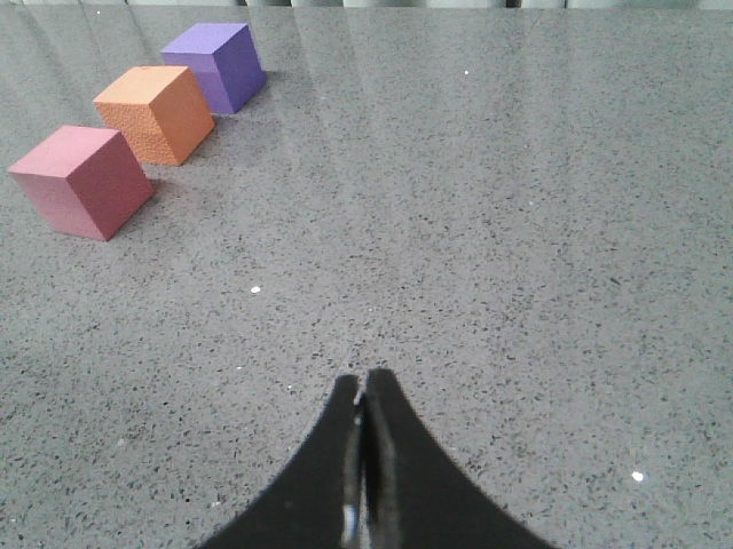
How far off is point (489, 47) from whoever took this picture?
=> 53.6 centimetres.
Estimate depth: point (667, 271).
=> 31.3 centimetres.
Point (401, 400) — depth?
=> 10.0 centimetres.
